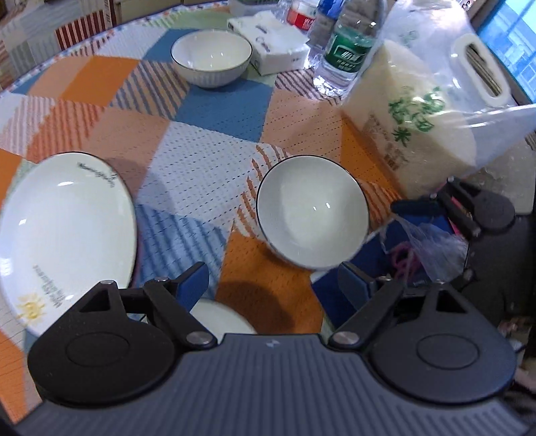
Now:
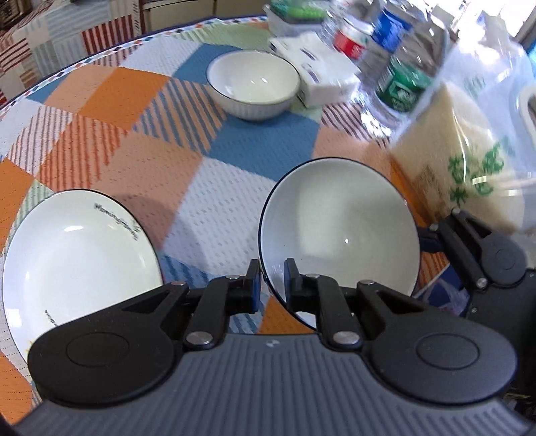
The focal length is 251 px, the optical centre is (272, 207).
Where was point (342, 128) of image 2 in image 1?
[294, 90]
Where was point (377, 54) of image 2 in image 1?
[323, 23]
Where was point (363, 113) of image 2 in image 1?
[316, 77]
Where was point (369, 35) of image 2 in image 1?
[316, 8]
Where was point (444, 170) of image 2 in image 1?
[386, 115]
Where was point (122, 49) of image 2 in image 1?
[97, 40]
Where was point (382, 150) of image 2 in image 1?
[333, 107]
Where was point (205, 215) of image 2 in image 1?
[172, 167]
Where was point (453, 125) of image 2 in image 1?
[391, 74]
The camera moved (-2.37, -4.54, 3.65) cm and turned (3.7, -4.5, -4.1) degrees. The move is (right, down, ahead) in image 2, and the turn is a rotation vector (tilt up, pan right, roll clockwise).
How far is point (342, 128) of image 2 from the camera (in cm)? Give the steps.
Match in image 1: (294, 90)
Lens distortion: too large to triangulate
Estimated depth ≈ 34.6 cm
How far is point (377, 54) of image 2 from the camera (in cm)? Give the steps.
Match in image 1: (323, 23)
Lens distortion: too large to triangulate
Estimated depth ≈ 28.4 cm
